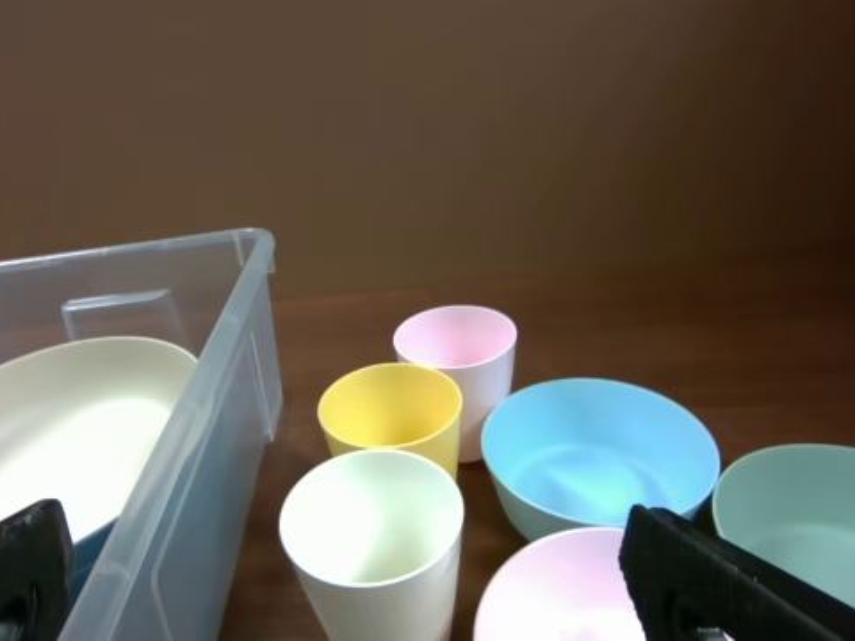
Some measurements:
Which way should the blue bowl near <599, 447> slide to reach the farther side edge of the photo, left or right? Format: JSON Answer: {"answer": "left"}
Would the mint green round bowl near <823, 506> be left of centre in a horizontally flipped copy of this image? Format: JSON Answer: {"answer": "yes"}
